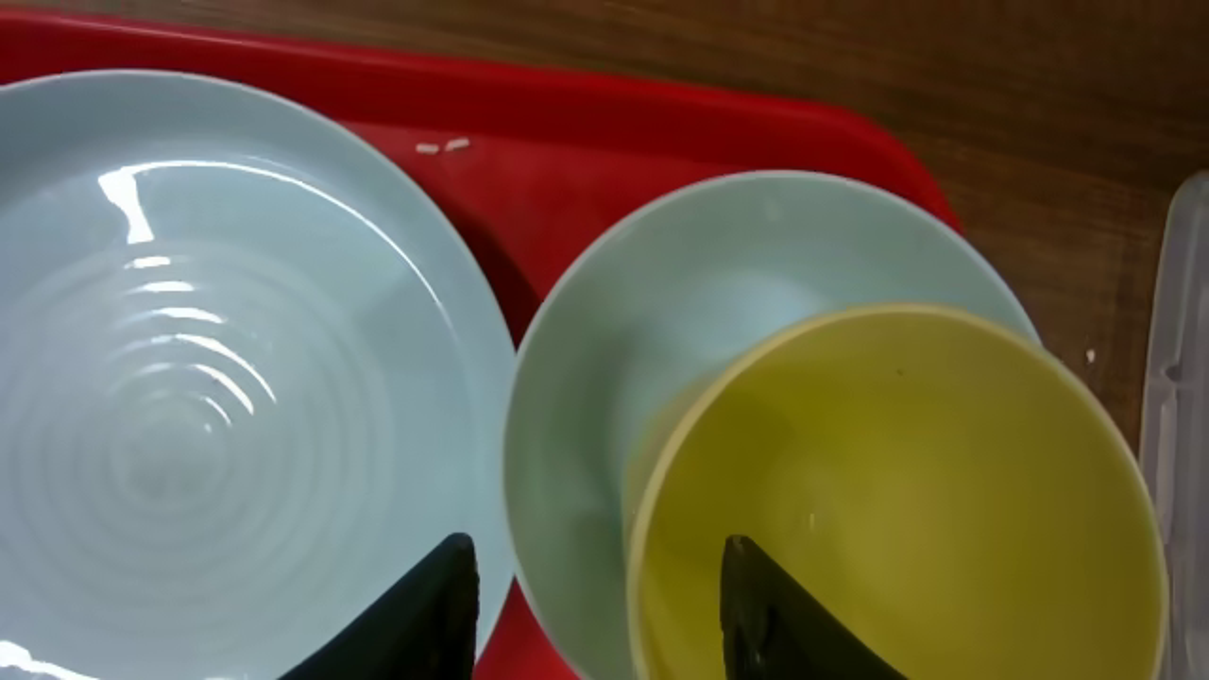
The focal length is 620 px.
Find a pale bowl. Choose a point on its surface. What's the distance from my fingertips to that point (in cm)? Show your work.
Where the fingertips would meet: pixel (597, 564), depth ≈ 9.5 cm
Pale bowl: pixel (605, 359), depth ≈ 14.8 cm
Ahead = object depth - fingertip depth = 14.8 - 9.5 = 5.3 cm
Right of the fingertips ≈ 0.2 cm
Down from the fingertips ≈ -3.0 cm
Straight-line distance = √(ahead² + right² + down²) = √(5.3² + 0.2² + (-3.0)²) = 6.1 cm
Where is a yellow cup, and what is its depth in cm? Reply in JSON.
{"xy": [907, 492], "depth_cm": 12.7}
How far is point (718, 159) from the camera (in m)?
0.179
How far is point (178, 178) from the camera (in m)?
0.162
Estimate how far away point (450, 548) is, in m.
0.085
